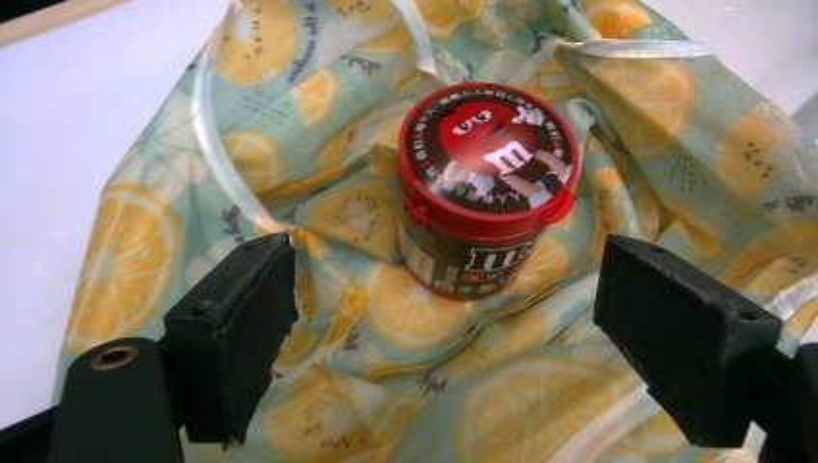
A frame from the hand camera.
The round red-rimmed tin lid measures 6.2 centimetres across.
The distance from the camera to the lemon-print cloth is 16.1 centimetres.
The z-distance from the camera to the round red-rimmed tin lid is 14.4 centimetres.
